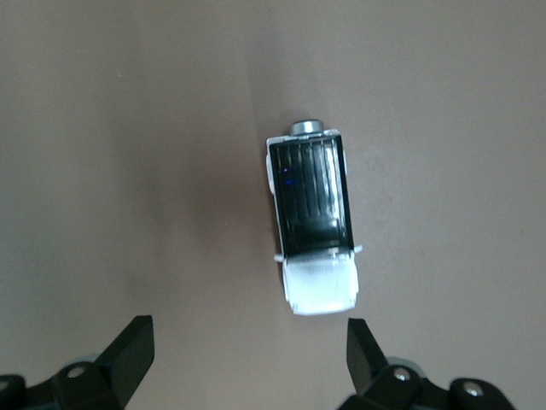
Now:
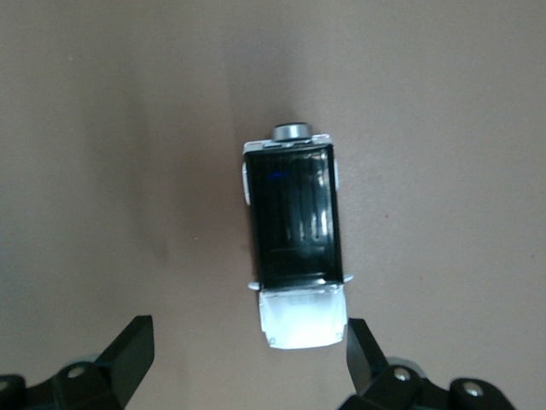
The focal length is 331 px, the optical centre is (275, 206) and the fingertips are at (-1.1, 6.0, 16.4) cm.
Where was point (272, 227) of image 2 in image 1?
[293, 206]
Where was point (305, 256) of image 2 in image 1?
[321, 228]
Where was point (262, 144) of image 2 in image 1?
[282, 139]
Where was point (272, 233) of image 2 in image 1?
[293, 211]
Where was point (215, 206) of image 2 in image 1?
[242, 195]
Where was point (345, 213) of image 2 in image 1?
[354, 198]
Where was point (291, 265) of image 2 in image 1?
[309, 236]
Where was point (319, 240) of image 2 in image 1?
[332, 215]
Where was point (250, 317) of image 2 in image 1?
[274, 290]
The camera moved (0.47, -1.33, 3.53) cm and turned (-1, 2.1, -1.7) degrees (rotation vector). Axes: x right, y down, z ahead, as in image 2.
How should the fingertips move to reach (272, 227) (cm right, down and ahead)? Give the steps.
Match in image 1: (293, 206)
Lens distortion: small
Without the rotation = (293, 206) rotated by (1, -2.1, 1.7) degrees = (281, 201)
Disparity in y = 201 - 227 = -26 px
Pixels from centre = 201 - 206 = -5 px
Depth = (focal length × move down - pixels from centre × move ahead) / disparity = (331 × (-1.33) - (-5) × 3.53) / (-26) = (-440.23 - (-17.65)) / (-26) = -422.58 / (-26) = 16.3 cm
Right of the camera = (x - centre x) × depth / focal length = (272 - 275) × 16.3 / 331 = -0.1 cm
Down from the camera = (y - centre y) × depth / focal length = (227 - 206) × 16.3 / 331 = 1.0 cm
From the fingertips = (right, down, depth) - fingertips = (-0.1, 1.0, 16.3) - (-1.1, 6.0, 16.4) = (1.0, -5.0, -0.1) cm
Between the fingers? no
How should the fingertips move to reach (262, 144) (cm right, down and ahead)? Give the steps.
Match in image 1: (282, 139)
Lens distortion: small
Without the rotation = (282, 139) rotated by (1, -2.1, 1.7) degrees = (272, 133)
Disparity in y = 133 - 144 = -11 px
Pixels from centre = 133 - 206 = -73 px
Depth = (focal length × move down - pixels from centre × move ahead) / disparity = (331 × (-1.33) - (-73) × 3.53) / (-11) = (-440.23 - (-257.69)) / (-11) = -182.54 / (-11) = 16.6 cm
Right of the camera = (x - centre x) × depth / focal length = (262 - 275) × 16.6 / 331 = -0.7 cm
Down from the camera = (y - centre y) × depth / focal length = (144 - 206) × 16.6 / 331 = -3.1 cm
From the fingertips = (right, down, depth) - fingertips = (-0.7, -3.1, 16.6) - (-1.1, 6.0, 16.4) = (0.4, -9.1, 0.2) cm
Between the fingers? no
